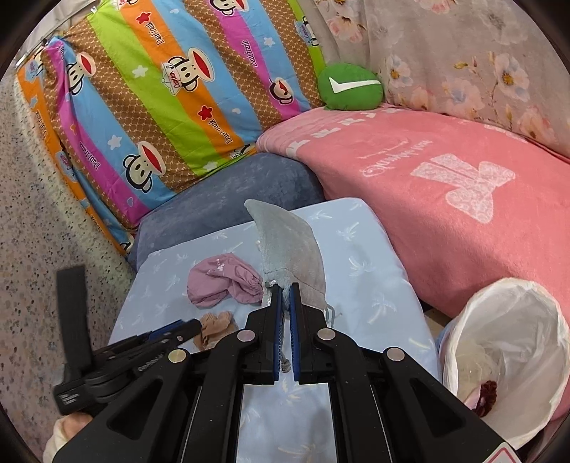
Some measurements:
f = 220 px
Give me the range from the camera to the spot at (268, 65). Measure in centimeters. 80.2
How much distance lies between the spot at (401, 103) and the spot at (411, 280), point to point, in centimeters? 93.3
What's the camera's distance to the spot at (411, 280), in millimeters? 451
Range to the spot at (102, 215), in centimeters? 73.6
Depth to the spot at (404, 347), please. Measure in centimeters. 22.9
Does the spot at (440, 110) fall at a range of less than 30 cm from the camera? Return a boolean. False
